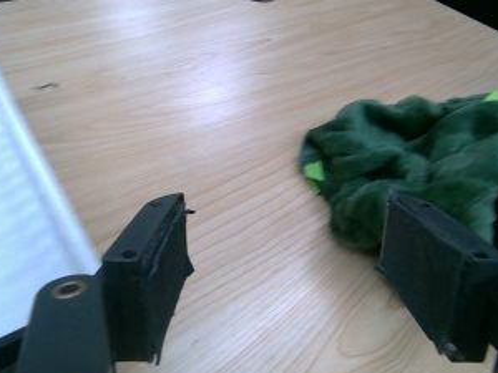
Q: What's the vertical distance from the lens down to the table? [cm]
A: 19.5 cm
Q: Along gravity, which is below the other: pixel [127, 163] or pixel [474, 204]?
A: Pixel [127, 163]
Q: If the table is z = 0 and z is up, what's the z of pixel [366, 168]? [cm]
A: 3.5 cm
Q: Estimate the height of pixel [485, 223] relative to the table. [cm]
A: 7.4 cm
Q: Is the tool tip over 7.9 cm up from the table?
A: Yes
